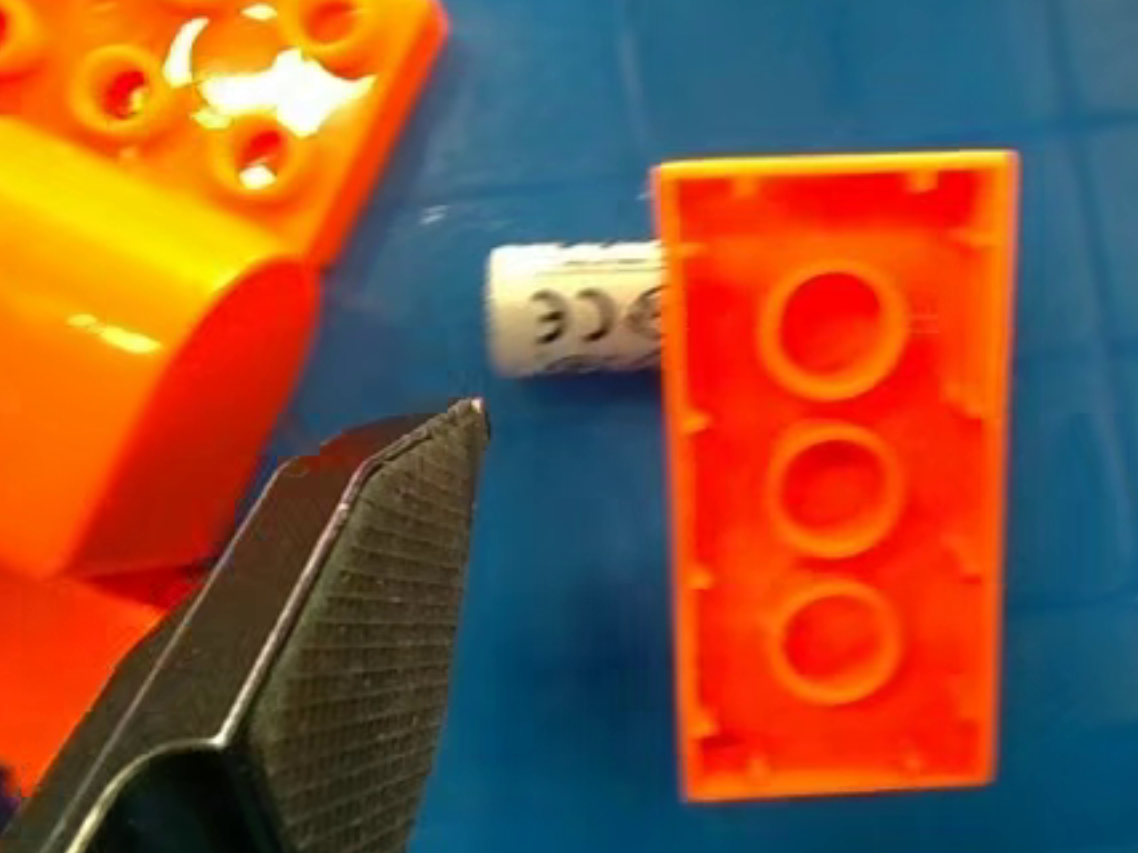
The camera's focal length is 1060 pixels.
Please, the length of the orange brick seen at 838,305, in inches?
Approx. 2.3 inches.
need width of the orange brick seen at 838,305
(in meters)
Approx. 0.031 meters.
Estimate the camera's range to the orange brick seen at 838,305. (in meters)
Approx. 0.099 meters.
